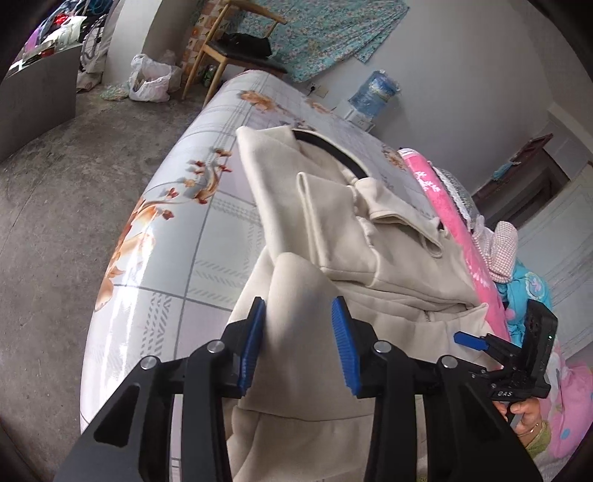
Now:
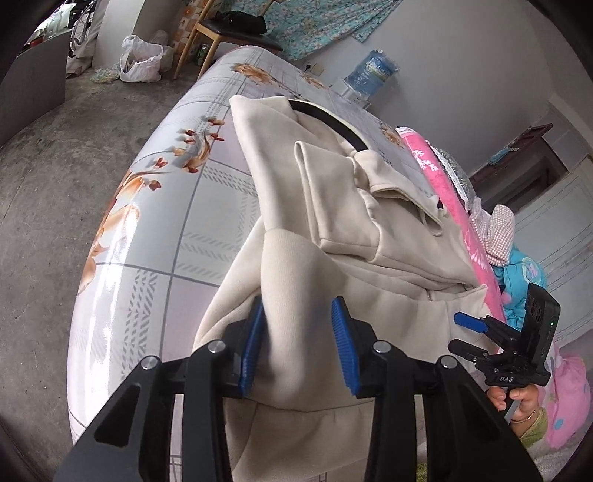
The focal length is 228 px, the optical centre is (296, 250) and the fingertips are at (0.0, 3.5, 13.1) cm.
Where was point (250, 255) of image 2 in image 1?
[258, 281]
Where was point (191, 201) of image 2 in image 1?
[201, 231]
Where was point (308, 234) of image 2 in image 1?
[310, 260]
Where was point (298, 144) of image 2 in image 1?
[301, 175]
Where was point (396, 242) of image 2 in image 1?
[394, 267]
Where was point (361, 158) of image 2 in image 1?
[361, 186]
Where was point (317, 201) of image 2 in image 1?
[317, 231]
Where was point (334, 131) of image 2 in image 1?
[335, 160]
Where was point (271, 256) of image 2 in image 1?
[277, 277]
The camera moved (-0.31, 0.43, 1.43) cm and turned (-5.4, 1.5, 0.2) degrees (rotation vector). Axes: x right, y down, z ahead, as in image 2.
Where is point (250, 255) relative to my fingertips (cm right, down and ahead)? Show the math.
Same point in image 1: (258, 281)
Lens distortion: small
Corrected for the turn = (258, 281) rotated by (5.4, -1.5, -0.2) degrees = (252, 260)
Parallax in y = 260 - 255 = 5 px, too small to triangulate
Estimated depth ≈ 12.9 cm
Right of the camera = (x - centre x) * depth / focal length = (250 - 296) * 12.9 / 228 = -2.6 cm
Down from the camera = (y - centre y) * depth / focal length = (255 - 250) * 12.9 / 228 = 0.3 cm
Offset = (right, down, depth) - fingertips = (-2.6, 0.3, 12.9) - (0.0, 3.5, 13.1) = (-2.6, -3.2, -0.2) cm
If I closed now, would that point be between the fingertips? no
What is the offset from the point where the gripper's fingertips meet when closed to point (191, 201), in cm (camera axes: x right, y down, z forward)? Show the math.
Same point in image 1: (201, 231)
Lens distortion: small
Corrected for the turn = (201, 231) rotated by (5.4, -1.5, -0.2) degrees = (193, 209)
Parallax in y = 209 - 201 = 8 px, too small to triangulate
Estimated depth ≈ 13.6 cm
Right of the camera ≈ -6.9 cm
Down from the camera ≈ -3.2 cm
Offset = (right, down, depth) - fingertips = (-6.9, -3.2, 13.6) - (0.0, 3.5, 13.1) = (-6.9, -6.7, 0.5) cm
If I closed now, would that point be between the fingertips? no
